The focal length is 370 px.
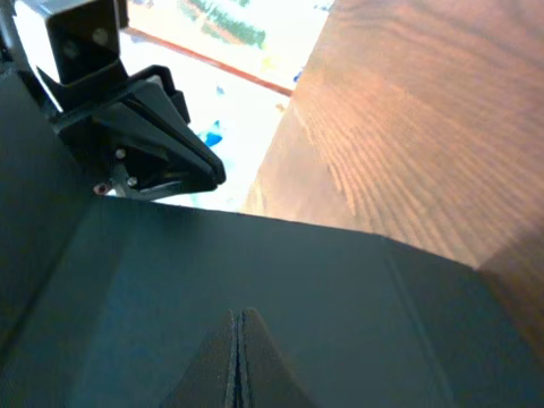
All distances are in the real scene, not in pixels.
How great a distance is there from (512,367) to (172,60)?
1.088 meters

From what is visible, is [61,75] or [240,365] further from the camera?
[61,75]

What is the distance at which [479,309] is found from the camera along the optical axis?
0.765ft

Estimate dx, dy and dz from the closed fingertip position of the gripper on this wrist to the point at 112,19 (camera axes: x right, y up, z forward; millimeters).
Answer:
(-77, 136, 98)

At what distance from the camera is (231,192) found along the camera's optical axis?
1.294m

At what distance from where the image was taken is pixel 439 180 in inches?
12.91

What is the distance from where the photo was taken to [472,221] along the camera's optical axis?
28.4cm

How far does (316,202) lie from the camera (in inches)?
21.63

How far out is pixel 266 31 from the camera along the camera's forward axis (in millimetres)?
1035

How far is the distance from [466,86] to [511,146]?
8.6cm

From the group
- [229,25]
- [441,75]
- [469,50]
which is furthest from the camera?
[229,25]

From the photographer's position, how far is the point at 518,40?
0.297 m

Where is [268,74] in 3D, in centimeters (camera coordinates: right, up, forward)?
(-1.5, 38.7, 109.8)

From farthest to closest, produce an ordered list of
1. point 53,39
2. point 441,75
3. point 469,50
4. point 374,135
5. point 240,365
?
point 374,135 → point 441,75 → point 469,50 → point 53,39 → point 240,365

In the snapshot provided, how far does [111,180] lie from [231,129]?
3.222 feet

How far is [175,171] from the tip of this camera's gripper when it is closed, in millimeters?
134

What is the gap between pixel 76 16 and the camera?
0.569ft

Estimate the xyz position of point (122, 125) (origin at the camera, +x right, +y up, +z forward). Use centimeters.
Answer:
(-8.5, 4.5, 20.2)

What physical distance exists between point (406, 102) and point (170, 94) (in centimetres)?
26.7

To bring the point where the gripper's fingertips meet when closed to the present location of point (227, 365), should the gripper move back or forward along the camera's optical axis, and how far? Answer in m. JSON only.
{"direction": "back", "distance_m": 0.027}

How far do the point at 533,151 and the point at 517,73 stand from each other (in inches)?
2.78

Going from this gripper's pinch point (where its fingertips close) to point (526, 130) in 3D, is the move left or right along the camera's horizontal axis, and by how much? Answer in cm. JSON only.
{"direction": "right", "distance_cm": 18.1}

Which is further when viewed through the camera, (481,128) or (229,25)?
(229,25)

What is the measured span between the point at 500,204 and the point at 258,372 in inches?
10.13

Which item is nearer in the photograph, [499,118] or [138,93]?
[138,93]

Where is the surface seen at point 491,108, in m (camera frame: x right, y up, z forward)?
(0.168, 0.074, 0.301)

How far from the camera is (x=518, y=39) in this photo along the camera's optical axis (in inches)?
11.71
